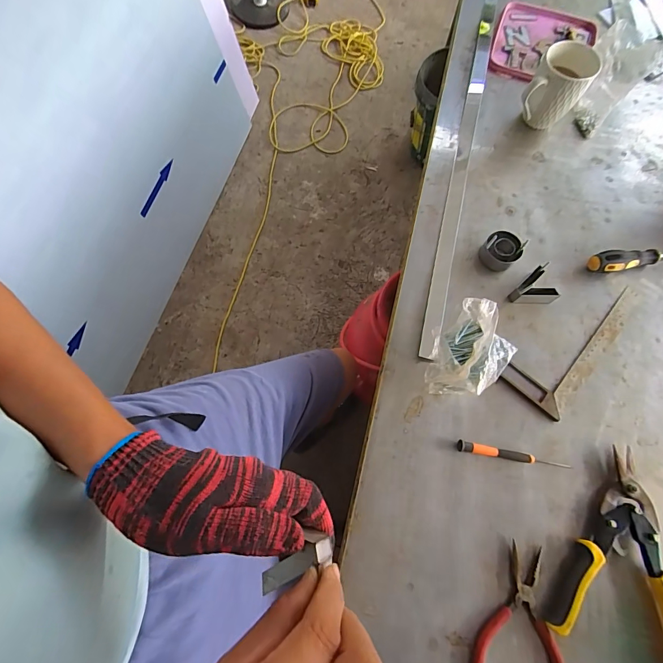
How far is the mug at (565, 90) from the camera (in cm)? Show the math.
Edge pixels: (587, 44), (527, 126)
True size parallel to the image plane ~ 16.8 cm
Size in pixels = sqrt((587 - 527)**2 + (126 - 44)**2) = 102 px
Focal length ~ 380 px
Distance = focal length * true size / size in pixels = 380 * 16.8 / 102 = 62.6 cm
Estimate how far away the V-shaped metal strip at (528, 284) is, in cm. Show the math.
Edge pixels: (507, 296), (559, 296)
True size parallel to the image plane ~ 7.7 cm
Size in pixels = 559 - 507 = 52 px
Distance = focal length * true size / size in pixels = 380 * 7.7 / 52 = 56.3 cm
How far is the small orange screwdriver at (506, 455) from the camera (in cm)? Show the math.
Edge pixels: (455, 444), (570, 468)
True size parallel to the image plane ~ 15.0 cm
Size in pixels = sqrt((570 - 455)**2 + (468 - 444)**2) = 117 px
Distance = focal length * true size / size in pixels = 380 * 15.0 / 117 = 48.7 cm
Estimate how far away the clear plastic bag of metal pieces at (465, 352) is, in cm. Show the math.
Edge pixels: (474, 297), (475, 395)
True size parallel to the image plane ~ 12.8 cm
Size in pixels = sqrt((475 - 474)**2 + (395 - 297)**2) = 98 px
Distance = focal length * true size / size in pixels = 380 * 12.8 / 98 = 49.6 cm
